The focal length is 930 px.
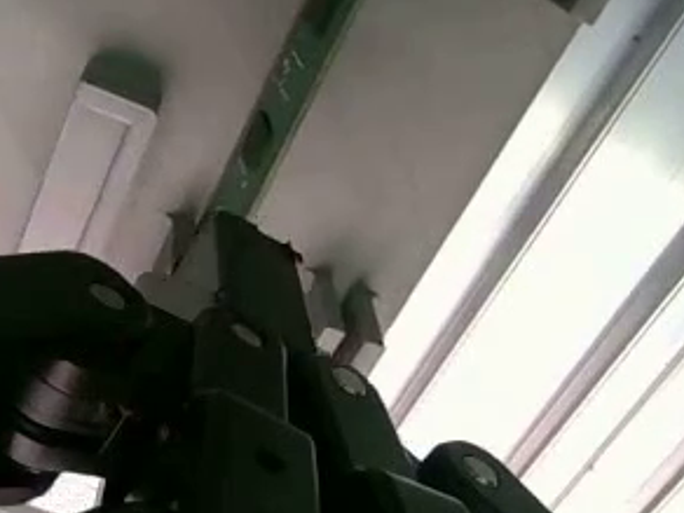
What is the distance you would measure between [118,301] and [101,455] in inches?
0.77

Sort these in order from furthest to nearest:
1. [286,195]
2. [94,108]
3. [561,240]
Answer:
[561,240]
[286,195]
[94,108]

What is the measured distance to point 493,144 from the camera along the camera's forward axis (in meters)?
0.213

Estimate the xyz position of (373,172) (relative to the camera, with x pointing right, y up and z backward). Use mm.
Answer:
(6, 18, -212)

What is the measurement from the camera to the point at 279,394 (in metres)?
0.115

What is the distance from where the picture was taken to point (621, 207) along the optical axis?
0.761 feet

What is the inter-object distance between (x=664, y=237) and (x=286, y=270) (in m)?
0.116

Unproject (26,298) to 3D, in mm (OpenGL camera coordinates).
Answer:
(-37, -5, -104)

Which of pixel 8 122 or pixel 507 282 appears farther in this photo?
pixel 507 282

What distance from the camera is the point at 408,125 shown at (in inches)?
8.19

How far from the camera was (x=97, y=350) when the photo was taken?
106mm

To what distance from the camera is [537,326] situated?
24.5 cm

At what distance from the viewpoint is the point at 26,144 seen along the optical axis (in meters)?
0.198

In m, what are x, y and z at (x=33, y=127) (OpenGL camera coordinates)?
(-0.067, 0.028, -0.196)

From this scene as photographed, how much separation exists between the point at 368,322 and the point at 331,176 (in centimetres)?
3.3

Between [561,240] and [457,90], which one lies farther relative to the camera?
[561,240]

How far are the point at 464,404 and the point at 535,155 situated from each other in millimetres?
70

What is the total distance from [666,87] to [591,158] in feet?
0.068

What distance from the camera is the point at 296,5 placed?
19.3cm

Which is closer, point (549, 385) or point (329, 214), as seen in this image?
point (329, 214)

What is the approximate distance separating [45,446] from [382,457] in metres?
0.041

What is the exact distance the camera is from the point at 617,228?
23.4cm

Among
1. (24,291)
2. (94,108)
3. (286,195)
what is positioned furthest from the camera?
(286,195)
